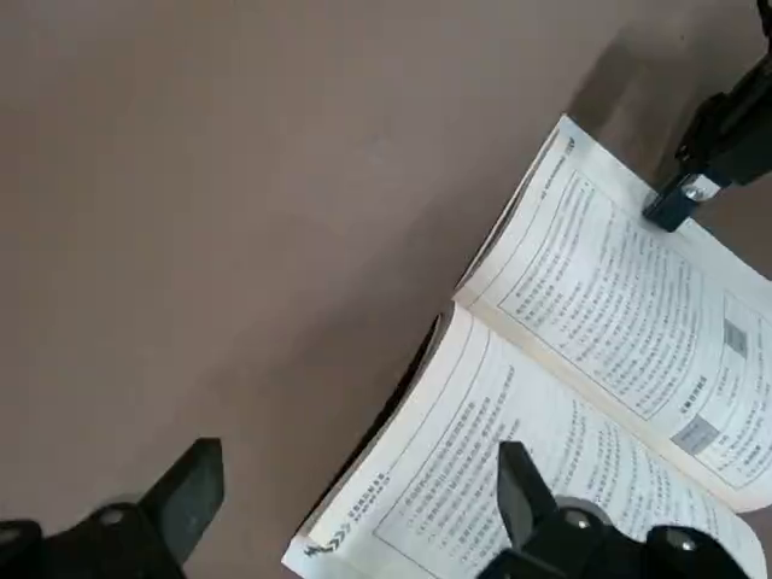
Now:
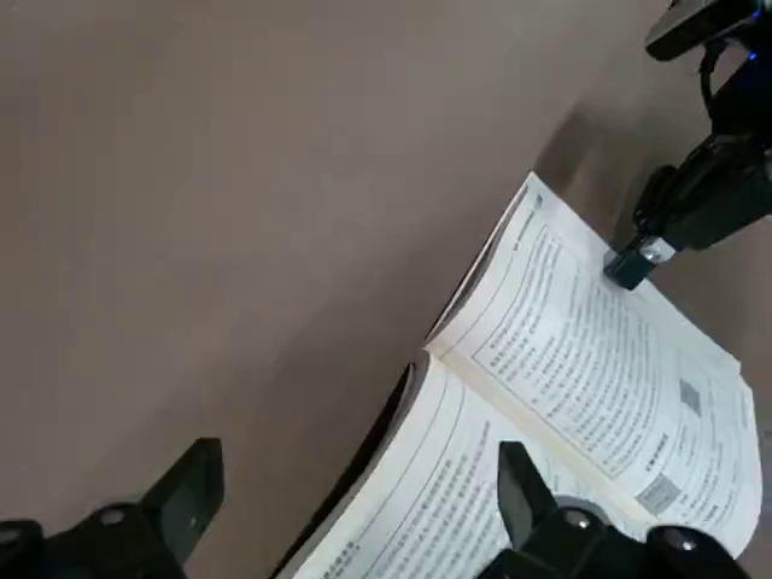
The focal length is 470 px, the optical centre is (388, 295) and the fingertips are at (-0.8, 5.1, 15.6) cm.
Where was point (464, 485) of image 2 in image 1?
[488, 425]
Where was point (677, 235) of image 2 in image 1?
[721, 170]
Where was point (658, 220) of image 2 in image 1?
[701, 155]
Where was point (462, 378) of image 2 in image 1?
[488, 325]
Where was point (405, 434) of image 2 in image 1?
[429, 380]
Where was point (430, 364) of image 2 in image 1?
[454, 315]
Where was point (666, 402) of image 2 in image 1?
[706, 344]
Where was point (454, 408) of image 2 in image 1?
[478, 354]
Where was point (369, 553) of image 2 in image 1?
[399, 483]
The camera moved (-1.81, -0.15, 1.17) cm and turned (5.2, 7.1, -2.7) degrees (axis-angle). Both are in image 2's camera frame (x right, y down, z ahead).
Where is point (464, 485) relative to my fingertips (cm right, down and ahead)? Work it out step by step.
Same point in image 1: (488, 425)
Lens distortion: small
With the camera's turn undone = (488, 425) rotated by (-5.2, -7.1, 2.7) degrees = (423, 473)
Disparity in x = 423 - 464 = -41 px
Pixels from centre = 423 - 388 = 35 px
Depth = (focal length * move right - pixels from centre * move ahead) / disparity = (470 * (-1.81) - 35 * 1.17) / (-41) = (-850.7 - 40.95) / (-41) = -891.65 / (-41) = 21.7 cm
Right of the camera = (x - centre x) * depth / focal length = (464 - 388) * 21.7 / 470 = 3.5 cm
Down from the camera = (y - centre y) * depth / focal length = (485 - 295) * 21.7 / 470 = 8.8 cm
Offset = (right, down, depth) - fingertips = (3.5, 8.8, 21.7) - (-0.8, 5.1, 15.6) = (4.3, 3.7, 6.1) cm
Between the fingers? no
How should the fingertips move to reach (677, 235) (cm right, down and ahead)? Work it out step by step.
Same point in image 1: (721, 170)
Lens distortion: small
With the camera's turn undone = (721, 170) rotated by (-5.2, -7.1, 2.7) degrees = (639, 235)
Disparity in x = 639 - 677 = -38 px
Pixels from centre = 639 - 388 = 251 px
Depth = (focal length * move right - pixels from centre * move ahead) / disparity = (470 * (-1.81) - 251 * 1.17) / (-38) = (-850.7 - 293.67) / (-38) = -1144.37 / (-38) = 30.1 cm
Right of the camera: about 18.8 cm
Down from the camera: about -3.9 cm
Offset = (right, down, depth) - fingertips = (18.8, -3.9, 30.1) - (-0.8, 5.1, 15.6) = (19.6, -9.0, 14.5) cm
Between the fingers? no
